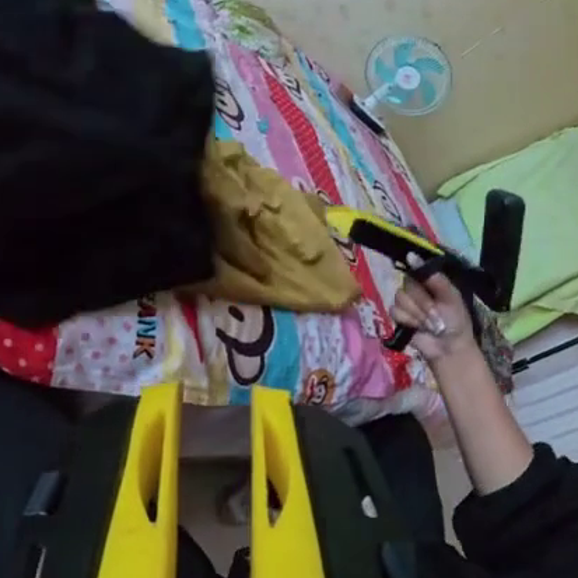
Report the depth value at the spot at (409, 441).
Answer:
Approx. 0.678 metres.
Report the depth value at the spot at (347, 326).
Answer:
Approx. 0.607 metres.
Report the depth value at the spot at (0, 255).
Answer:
Approx. 0.243 metres.
